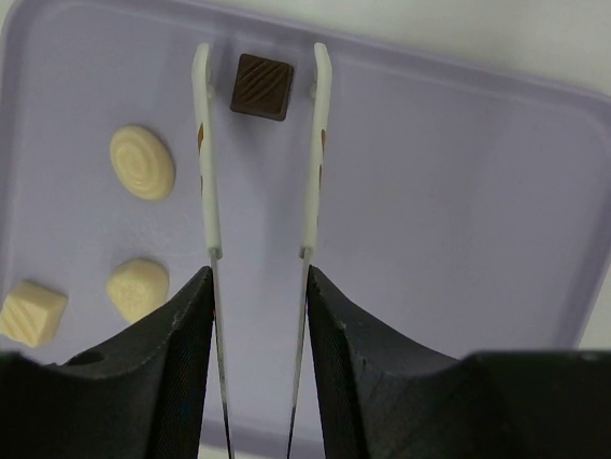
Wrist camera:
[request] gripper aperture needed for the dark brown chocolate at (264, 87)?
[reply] About 0.026 m
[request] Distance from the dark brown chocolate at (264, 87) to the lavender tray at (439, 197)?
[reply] About 0.103 m
